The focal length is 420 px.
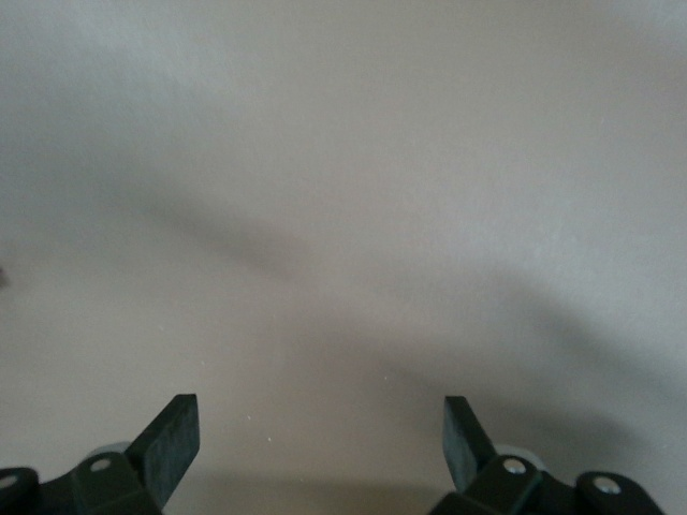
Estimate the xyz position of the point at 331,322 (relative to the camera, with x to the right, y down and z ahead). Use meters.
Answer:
(-0.012, 0.047, 0.326)

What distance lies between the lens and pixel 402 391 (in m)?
0.341

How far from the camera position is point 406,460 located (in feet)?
1.165

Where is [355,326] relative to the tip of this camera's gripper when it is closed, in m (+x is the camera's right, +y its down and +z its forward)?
(0.017, -0.012, 0.163)

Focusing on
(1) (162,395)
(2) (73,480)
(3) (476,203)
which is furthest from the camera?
(1) (162,395)

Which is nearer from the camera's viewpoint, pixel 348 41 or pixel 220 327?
pixel 348 41

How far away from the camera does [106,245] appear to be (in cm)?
30.6

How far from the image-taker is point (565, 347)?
0.339 meters

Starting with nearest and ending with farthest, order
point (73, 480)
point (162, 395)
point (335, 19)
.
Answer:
point (73, 480)
point (335, 19)
point (162, 395)

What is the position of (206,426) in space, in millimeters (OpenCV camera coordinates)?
(-115, 135, 340)

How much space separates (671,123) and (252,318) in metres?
0.345

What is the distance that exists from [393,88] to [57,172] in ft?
0.808

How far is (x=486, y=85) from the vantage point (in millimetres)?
294

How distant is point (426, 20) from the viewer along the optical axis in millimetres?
283

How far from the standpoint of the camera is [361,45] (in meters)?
0.285

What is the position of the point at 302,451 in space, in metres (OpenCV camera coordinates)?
(-0.038, 0.159, 0.349)

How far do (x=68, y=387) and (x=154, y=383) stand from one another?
6.8 cm

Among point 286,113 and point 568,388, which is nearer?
point 286,113

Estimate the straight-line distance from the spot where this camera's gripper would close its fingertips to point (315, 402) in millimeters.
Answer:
184

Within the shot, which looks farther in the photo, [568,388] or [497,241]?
[568,388]

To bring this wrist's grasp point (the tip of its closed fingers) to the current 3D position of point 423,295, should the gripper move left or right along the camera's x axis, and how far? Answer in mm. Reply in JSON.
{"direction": "right", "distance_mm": 70}

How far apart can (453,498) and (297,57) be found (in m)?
0.281

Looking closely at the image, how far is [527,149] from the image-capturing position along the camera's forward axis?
0.304 meters

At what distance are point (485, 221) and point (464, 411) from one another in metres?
0.205

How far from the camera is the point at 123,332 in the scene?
1.051ft

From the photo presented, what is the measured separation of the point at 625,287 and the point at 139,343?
38.7 centimetres

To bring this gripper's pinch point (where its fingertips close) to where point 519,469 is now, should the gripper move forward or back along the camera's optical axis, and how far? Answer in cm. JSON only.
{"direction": "back", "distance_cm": 6.1}
